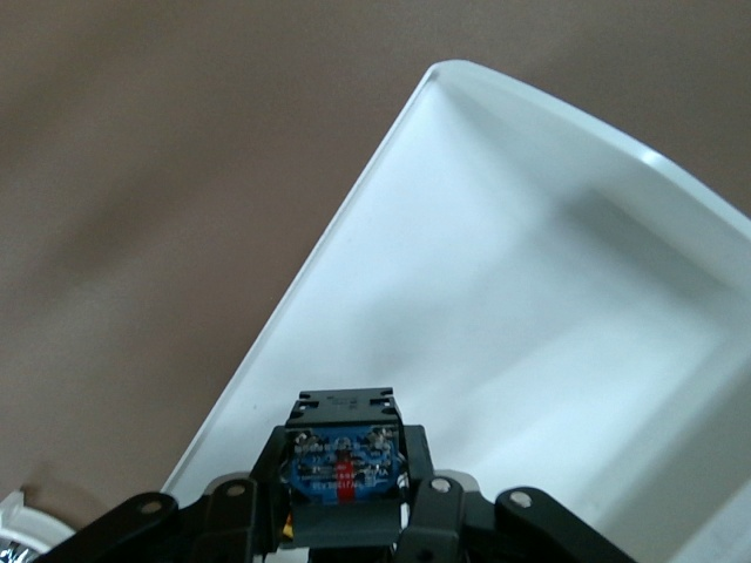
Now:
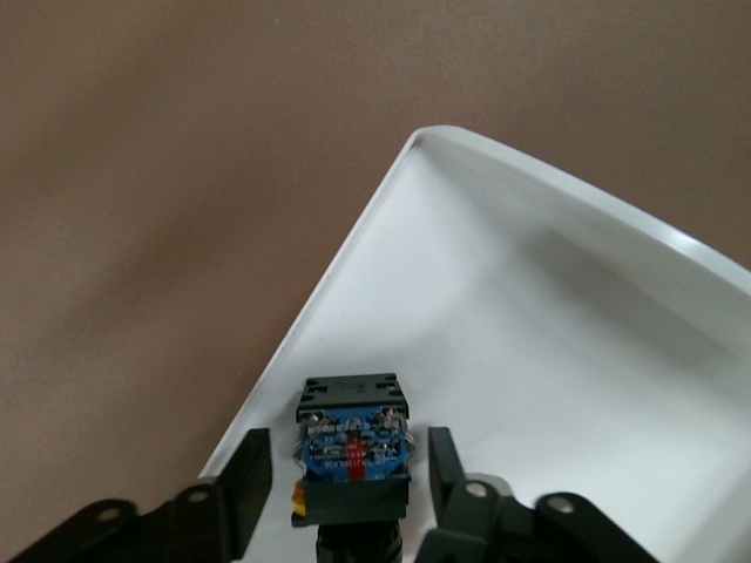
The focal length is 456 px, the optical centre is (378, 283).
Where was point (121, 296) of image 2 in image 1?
[170, 220]
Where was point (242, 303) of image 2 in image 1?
[275, 230]
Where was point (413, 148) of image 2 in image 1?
[429, 82]
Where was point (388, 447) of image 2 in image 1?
moved
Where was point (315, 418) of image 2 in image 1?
moved
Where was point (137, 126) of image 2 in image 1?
[186, 67]
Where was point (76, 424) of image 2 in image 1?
[132, 332]
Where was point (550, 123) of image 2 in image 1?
[559, 71]
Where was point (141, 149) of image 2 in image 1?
[189, 88]
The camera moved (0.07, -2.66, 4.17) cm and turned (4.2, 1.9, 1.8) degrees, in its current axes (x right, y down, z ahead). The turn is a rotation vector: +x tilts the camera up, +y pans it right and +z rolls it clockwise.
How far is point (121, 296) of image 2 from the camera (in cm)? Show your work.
Match in image 1: (170, 220)
Lens distortion: small
With the camera's turn undone = (170, 220) rotated by (-4.2, -1.9, -1.8) degrees = (152, 260)
Disparity in y = 260 - 296 = -36 px
Pixels from centre = 260 - 283 = -23 px
Depth = (focal length * move down - pixels from centre * move ahead) / disparity = (456 * (-2.66) - (-23) * 4.17) / (-36) = (-1212.96 - (-95.91)) / (-36) = -1117.05 / (-36) = 31.0 cm
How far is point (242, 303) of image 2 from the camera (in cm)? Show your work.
Match in image 1: (275, 230)
Lens distortion: small
With the camera's turn undone = (275, 230) rotated by (-4.2, -1.9, -1.8) degrees = (259, 267)
Disparity in y = 267 - 303 = -36 px
Pixels from centre = 267 - 283 = -16 px
Depth = (focal length * move down - pixels from centre * move ahead) / disparity = (456 * (-2.66) - (-16) * 4.17) / (-36) = (-1212.96 - (-66.72)) / (-36) = -1146.24 / (-36) = 31.8 cm
